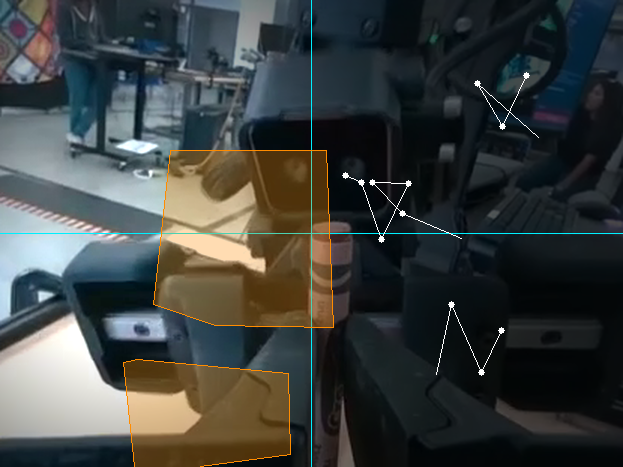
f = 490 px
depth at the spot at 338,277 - 3.9 in
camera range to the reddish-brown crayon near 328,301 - 3.9 in
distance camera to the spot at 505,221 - 34.7 in
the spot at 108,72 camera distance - 170.6 in
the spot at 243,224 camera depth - 136.8 in
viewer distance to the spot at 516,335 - 6.1 in
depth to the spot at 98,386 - 16.8 in
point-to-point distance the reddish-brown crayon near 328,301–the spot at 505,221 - 33.5 in
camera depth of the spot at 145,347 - 6.7 in
